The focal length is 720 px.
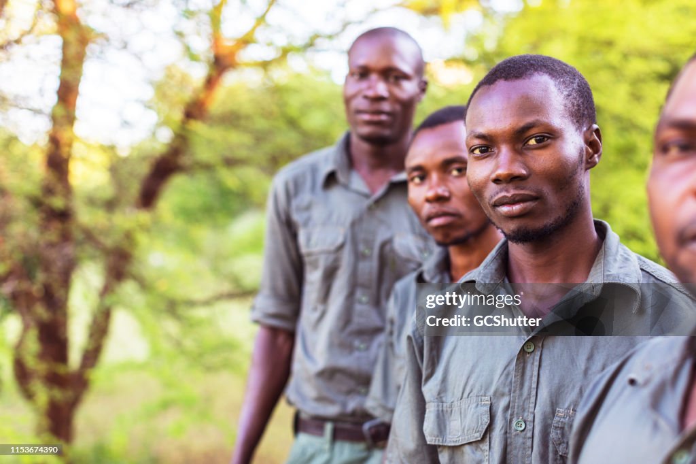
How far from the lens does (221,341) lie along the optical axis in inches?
236

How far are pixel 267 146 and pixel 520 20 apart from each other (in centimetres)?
232

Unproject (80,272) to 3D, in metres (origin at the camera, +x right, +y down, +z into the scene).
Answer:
(-2.07, 0.31, 5.58)

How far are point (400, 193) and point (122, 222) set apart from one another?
2.99 m

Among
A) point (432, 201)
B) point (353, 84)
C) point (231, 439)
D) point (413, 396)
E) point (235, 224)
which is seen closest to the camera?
point (413, 396)

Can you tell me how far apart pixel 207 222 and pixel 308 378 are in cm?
377

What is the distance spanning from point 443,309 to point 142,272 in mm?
4285

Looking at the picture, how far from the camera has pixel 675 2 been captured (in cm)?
471

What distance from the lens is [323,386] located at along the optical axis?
9.86 feet

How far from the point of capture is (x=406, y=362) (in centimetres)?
207

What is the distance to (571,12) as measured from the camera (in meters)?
4.58

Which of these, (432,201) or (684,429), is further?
(432,201)

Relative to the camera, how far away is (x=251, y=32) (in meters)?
5.43

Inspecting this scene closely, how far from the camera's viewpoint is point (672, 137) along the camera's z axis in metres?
1.25

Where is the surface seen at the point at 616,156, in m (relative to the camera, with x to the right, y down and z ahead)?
(1.70, -0.48, 4.57)

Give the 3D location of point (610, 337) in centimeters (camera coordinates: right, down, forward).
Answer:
(65, 26, 177)

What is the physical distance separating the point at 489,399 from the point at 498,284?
328 millimetres

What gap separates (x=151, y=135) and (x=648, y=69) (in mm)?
3617

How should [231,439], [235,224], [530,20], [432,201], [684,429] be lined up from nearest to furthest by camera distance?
[684,429], [432,201], [530,20], [231,439], [235,224]

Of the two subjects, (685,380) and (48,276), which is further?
(48,276)

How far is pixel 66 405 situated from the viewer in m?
5.68

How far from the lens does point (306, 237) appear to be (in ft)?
10.3
